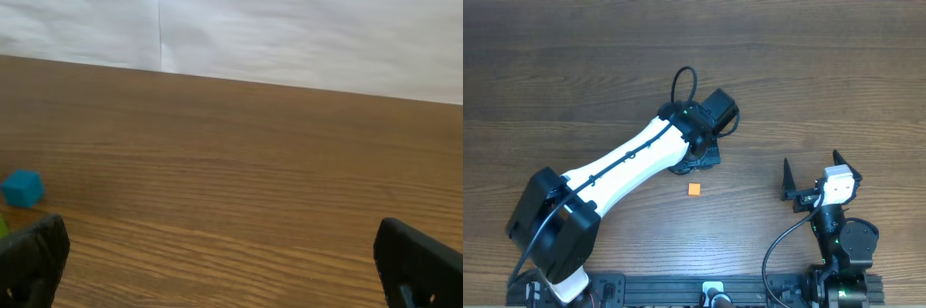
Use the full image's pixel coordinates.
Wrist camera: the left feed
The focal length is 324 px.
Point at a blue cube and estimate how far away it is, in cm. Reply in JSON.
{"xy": [21, 188], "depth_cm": 32.0}
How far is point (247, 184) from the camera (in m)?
0.381
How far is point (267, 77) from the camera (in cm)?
62.7
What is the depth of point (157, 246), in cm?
30.0
